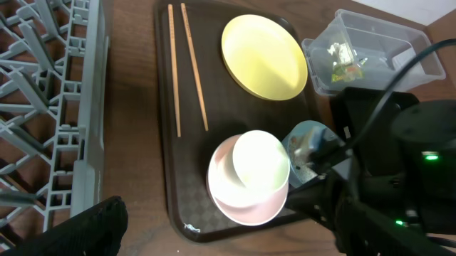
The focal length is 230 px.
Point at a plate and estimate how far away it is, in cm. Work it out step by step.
Pixel: (263, 55)
Endpoints: (228, 23), (298, 93)
Apparent span = sqrt((298 - 228)^2 + (93 - 23)^2) = 99 px
Actual span: about 18.5 cm
Distance = focal length * actual span / apparent span = 230 * 18.5 / 99 = 43.0 cm
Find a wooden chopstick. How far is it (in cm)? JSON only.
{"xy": [198, 89], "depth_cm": 36.9}
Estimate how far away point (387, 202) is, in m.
0.228
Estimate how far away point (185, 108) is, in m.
0.350
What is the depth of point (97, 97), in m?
0.246
